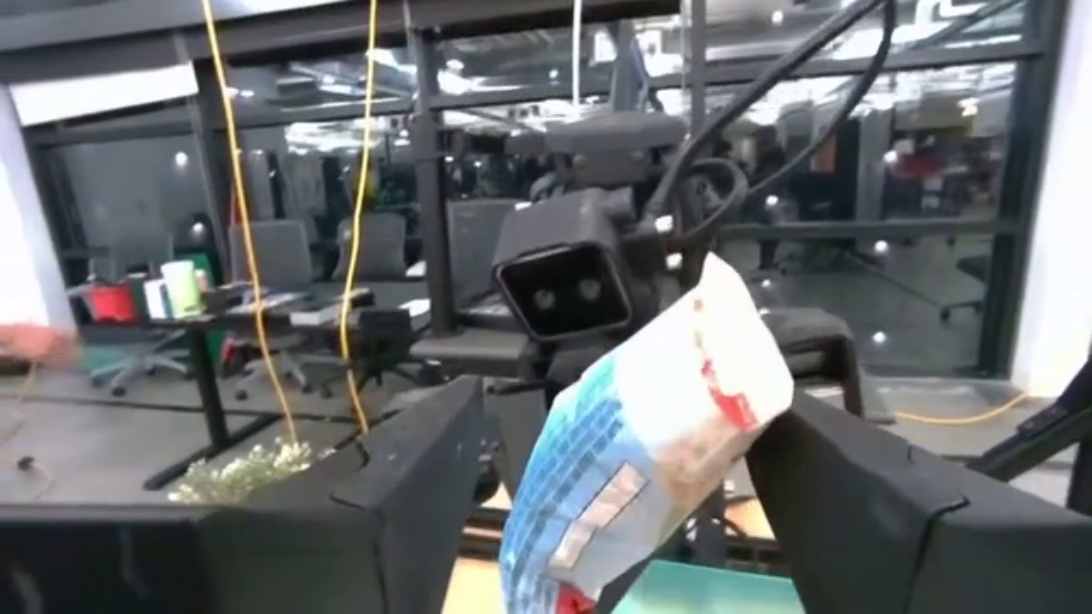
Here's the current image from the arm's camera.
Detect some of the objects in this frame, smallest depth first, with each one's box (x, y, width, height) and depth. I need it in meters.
- light green cup: [160, 259, 43, 58], 2.203 m
- red container: [87, 285, 49, 37], 2.263 m
- black desk: [92, 283, 331, 206], 2.888 m
- black office chair: [333, 211, 77, 70], 3.335 m
- black office chair: [940, 254, 51, 70], 3.389 m
- black office chair: [229, 220, 112, 181], 3.438 m

